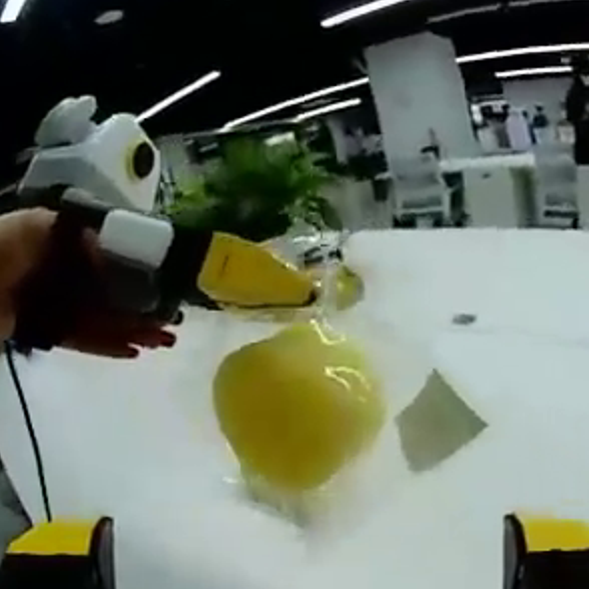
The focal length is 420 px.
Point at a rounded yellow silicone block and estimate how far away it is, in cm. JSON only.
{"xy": [297, 401], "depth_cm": 17.6}
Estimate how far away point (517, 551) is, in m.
0.080
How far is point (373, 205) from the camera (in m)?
4.394
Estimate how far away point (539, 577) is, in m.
0.067
